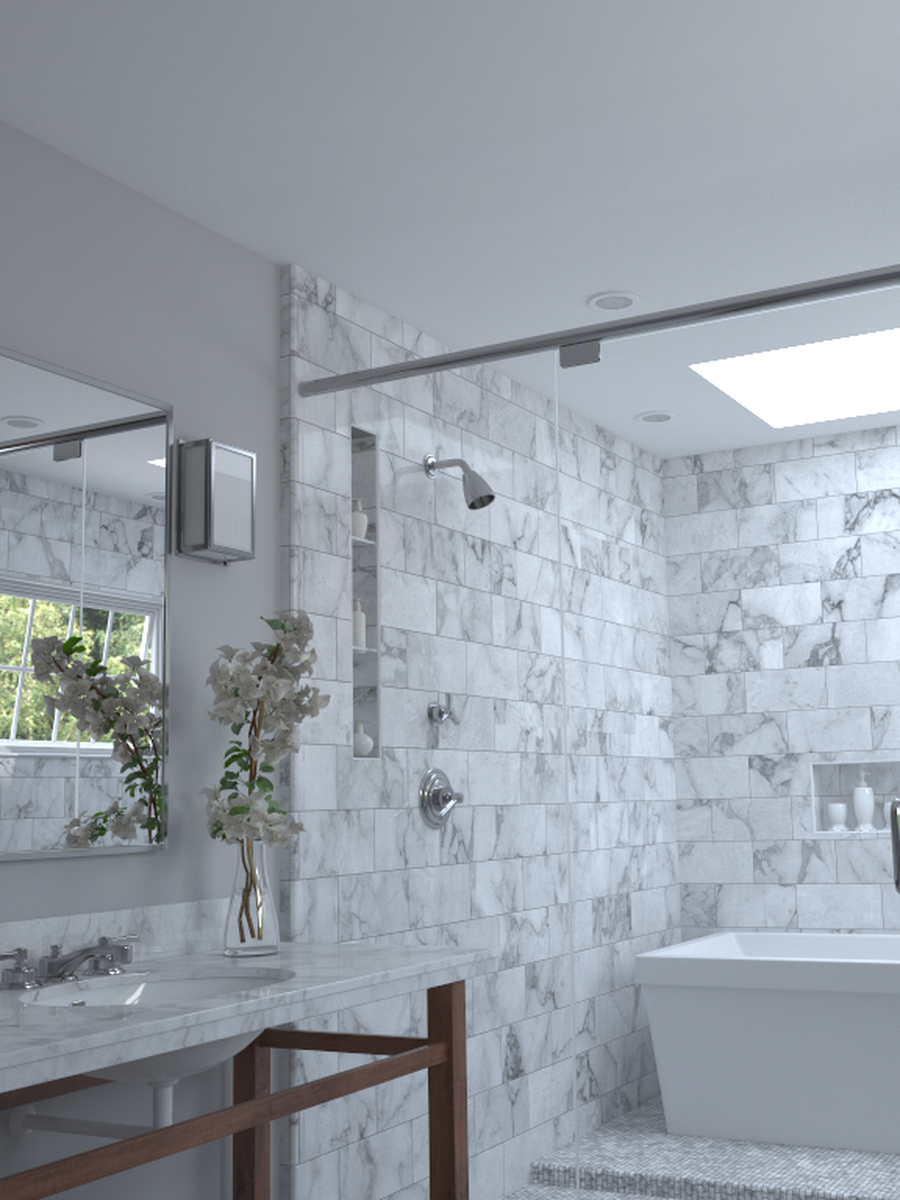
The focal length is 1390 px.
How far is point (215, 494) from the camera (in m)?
3.117
